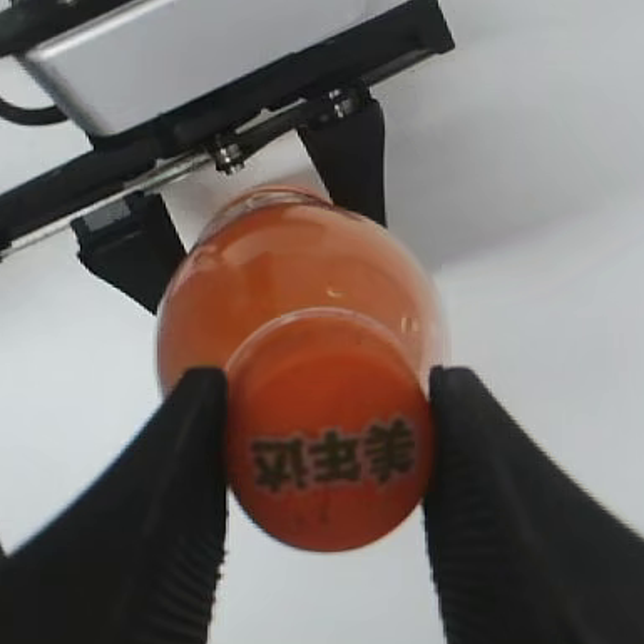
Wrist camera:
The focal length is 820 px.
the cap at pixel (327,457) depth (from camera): 11.1 centimeters
